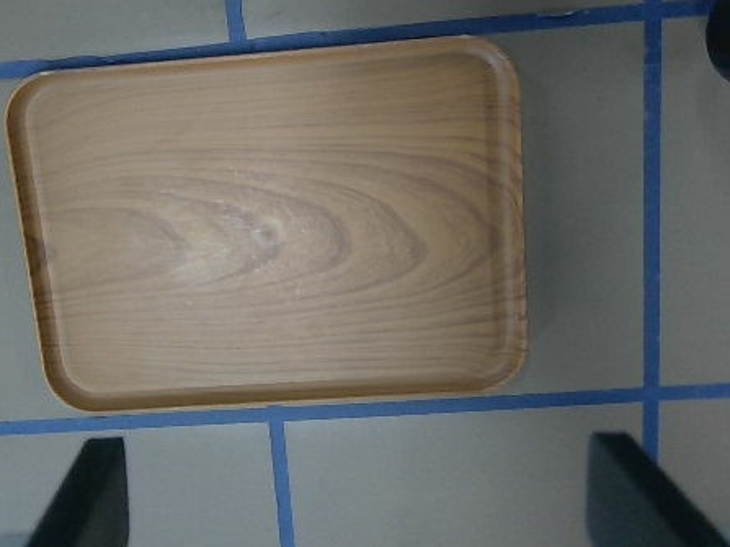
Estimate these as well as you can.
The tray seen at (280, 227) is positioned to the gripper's left.
